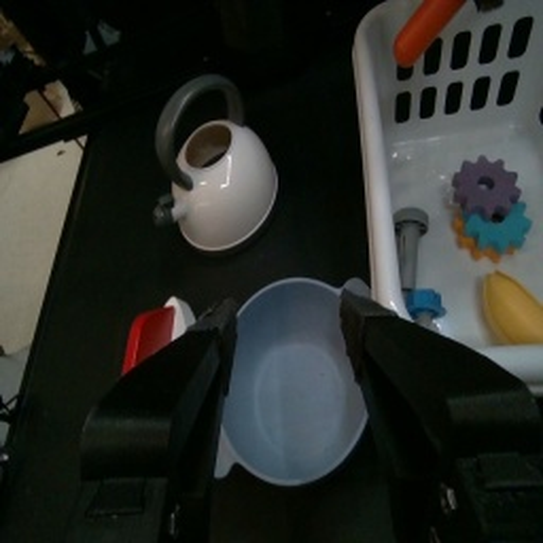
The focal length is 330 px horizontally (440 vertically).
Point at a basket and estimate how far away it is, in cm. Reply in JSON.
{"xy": [478, 92], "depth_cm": 35.9}
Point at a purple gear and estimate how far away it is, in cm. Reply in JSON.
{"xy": [484, 187], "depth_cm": 30.1}
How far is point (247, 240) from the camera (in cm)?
35.5
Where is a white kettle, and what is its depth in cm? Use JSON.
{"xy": [223, 179], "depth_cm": 33.3}
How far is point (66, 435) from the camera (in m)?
0.309
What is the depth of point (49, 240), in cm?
141.0
